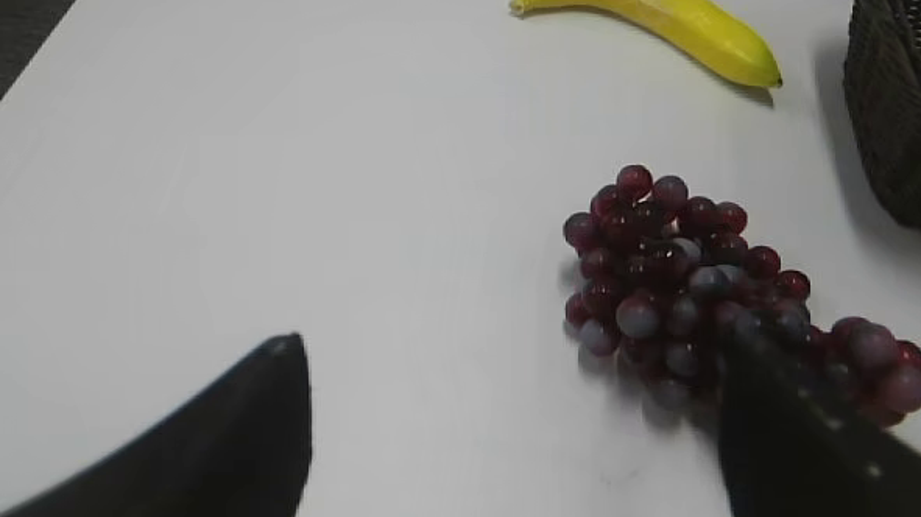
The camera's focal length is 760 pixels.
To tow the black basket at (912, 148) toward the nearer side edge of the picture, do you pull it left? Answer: no
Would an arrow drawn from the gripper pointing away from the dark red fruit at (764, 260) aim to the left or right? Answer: left
